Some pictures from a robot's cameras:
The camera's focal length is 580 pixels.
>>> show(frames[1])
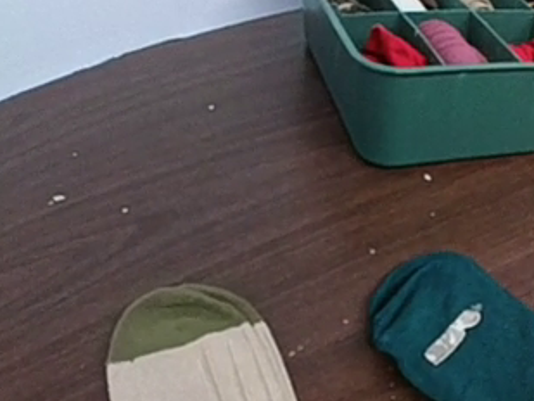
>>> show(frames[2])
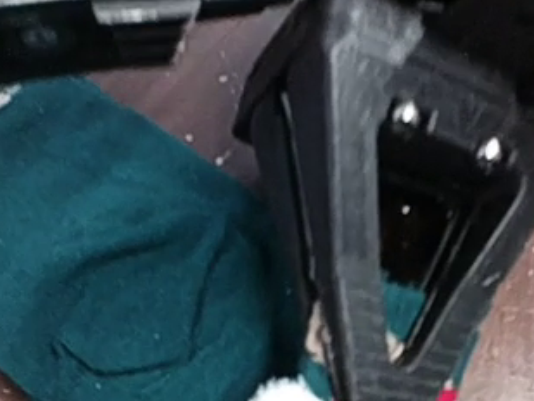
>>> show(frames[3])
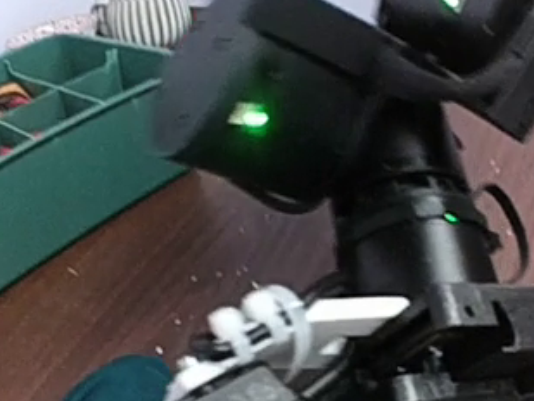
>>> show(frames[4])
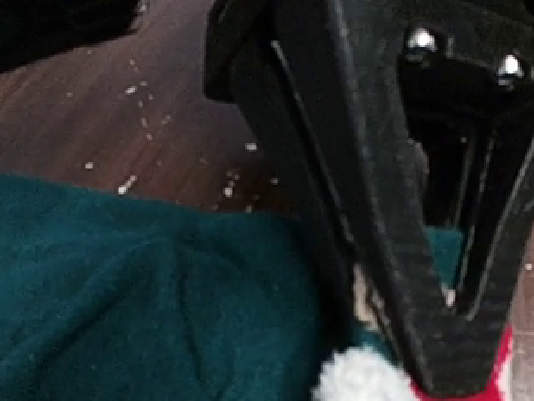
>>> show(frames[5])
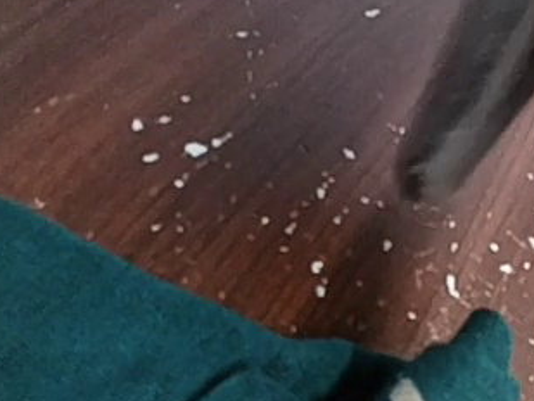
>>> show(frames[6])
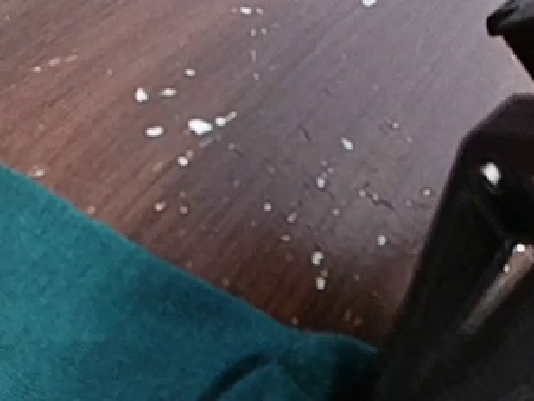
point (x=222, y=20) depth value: 15.1 cm
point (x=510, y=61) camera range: 23.8 cm
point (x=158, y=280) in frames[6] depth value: 10.0 cm
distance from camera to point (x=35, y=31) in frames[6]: 11.9 cm
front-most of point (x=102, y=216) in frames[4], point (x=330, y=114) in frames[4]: point (x=330, y=114) in frames[4]
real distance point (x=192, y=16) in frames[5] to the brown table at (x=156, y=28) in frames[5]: 1.3 cm
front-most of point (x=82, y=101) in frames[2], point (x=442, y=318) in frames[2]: point (x=442, y=318) in frames[2]
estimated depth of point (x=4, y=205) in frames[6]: 9.0 cm
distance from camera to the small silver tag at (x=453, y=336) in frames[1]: 27.0 cm
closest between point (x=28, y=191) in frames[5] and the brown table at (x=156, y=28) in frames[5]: point (x=28, y=191) in frames[5]
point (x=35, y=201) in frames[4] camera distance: 14.9 cm
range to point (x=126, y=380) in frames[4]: 11.4 cm
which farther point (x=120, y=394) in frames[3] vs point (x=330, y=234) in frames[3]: point (x=330, y=234) in frames[3]
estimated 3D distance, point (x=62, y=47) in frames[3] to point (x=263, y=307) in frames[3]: 46.8 cm
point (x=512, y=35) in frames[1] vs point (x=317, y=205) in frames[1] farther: point (x=512, y=35) in frames[1]
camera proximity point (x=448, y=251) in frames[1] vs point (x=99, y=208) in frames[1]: point (x=448, y=251) in frames[1]
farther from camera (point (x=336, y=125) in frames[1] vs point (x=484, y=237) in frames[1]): point (x=336, y=125) in frames[1]
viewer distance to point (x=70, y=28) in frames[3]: 65.9 cm
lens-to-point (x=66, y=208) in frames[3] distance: 36.3 cm
